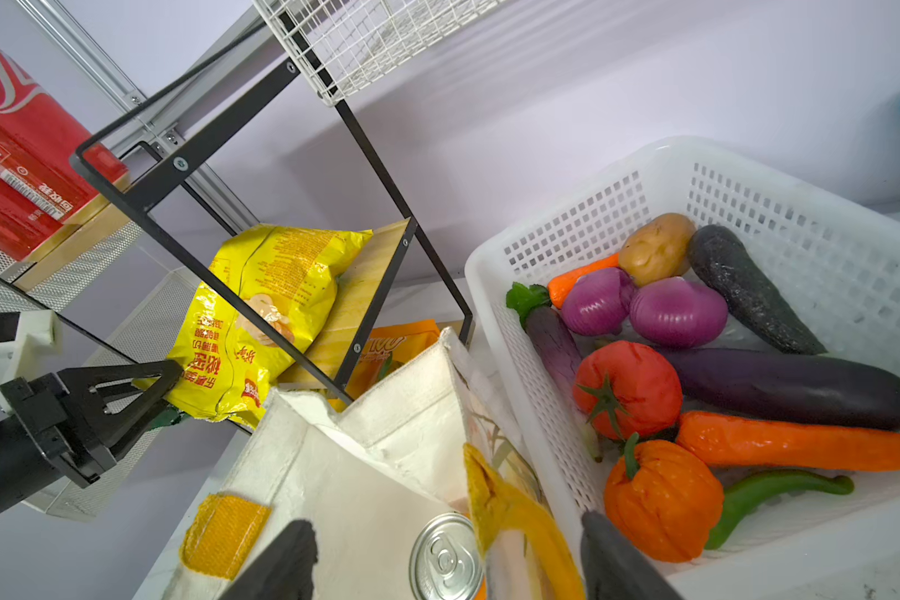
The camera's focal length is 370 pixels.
The orange soda can at (446, 568): nearer than 30 centimeters to the end effector's fingertips? Answer in JSON.
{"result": true}
Does reaching the cream tote at (353, 506) mean moving the hand left or right? Answer in JSON.
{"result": "left"}
From the camera, how far is the cream tote at (353, 506)? [centimetres] Answer in JSON.
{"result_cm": 25.1}
